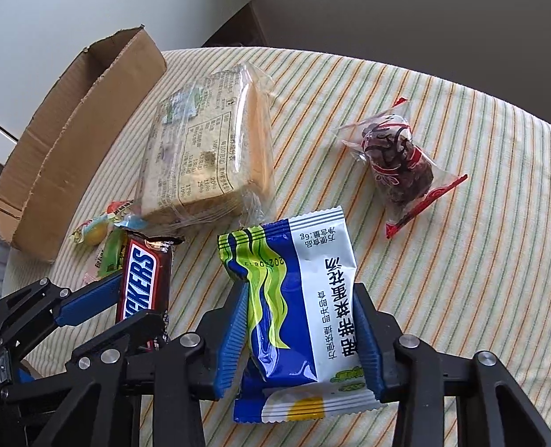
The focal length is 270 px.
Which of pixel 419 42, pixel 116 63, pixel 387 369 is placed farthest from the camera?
pixel 419 42

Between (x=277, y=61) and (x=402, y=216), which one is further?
(x=277, y=61)

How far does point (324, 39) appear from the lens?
0.589 m

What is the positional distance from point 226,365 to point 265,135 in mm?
136

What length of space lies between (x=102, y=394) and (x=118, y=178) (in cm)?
20.9

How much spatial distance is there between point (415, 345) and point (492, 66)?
66.5 cm

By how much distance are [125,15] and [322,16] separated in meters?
0.453

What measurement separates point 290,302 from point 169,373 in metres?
0.064

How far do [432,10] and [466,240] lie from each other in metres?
0.548

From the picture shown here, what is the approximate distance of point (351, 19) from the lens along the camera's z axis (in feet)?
1.610

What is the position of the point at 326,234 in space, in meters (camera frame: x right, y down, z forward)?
(0.024, 0.005, 0.126)

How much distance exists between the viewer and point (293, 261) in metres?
0.126

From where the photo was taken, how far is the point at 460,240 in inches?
5.07

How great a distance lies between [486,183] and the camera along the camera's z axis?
13.2 cm

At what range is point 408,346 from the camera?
0.070 meters

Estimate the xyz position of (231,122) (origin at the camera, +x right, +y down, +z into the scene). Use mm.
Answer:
(-25, -56, 144)

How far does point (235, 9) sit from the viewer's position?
50.8 cm

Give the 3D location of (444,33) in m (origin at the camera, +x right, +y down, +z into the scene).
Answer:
(0.354, -0.411, 0.395)

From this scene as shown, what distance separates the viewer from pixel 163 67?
251 mm

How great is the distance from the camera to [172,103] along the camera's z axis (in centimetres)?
18.3

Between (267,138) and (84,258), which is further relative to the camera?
(84,258)

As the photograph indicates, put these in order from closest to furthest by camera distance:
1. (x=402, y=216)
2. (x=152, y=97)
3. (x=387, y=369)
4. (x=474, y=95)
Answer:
(x=387, y=369), (x=402, y=216), (x=474, y=95), (x=152, y=97)

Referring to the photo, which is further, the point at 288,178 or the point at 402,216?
the point at 288,178
